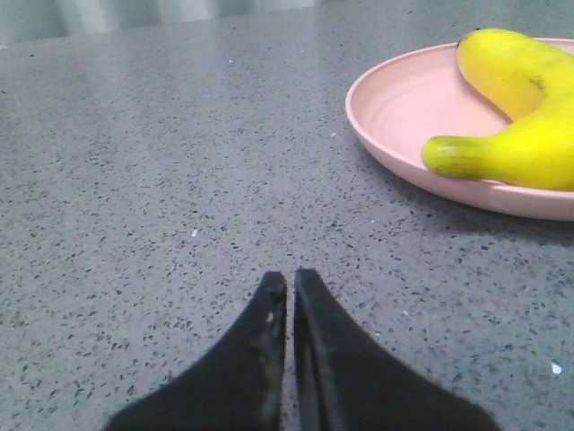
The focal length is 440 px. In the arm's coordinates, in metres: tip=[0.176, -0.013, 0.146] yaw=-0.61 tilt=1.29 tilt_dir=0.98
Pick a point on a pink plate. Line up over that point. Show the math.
Pink plate: at (413, 98)
Where the gripper would land: (291, 406)
Offset right in the image ≈ 0.088 m
Offset up in the image ≈ 0.214 m
Image right, in the arm's axes = (cos(yaw), sin(yaw)) = (cos(-0.61), sin(-0.61)) = (0.820, -0.573)
Image up, in the arm's axes = (-sin(yaw), cos(yaw)) = (0.573, 0.820)
Move = offset right · image right + offset up · image up = 0.088 · (0.820, -0.573) + 0.214 · (0.573, 0.820) = (0.195, 0.125) m
Goal = tip + move = (0.176, -0.013) + (0.195, 0.125) = (0.371, 0.112) m
Distance to move = √(0.195² + 0.125²) = 0.232 m
Lined up before the move (within 0.02 m)? 0.232 ≥ 0.02, so no
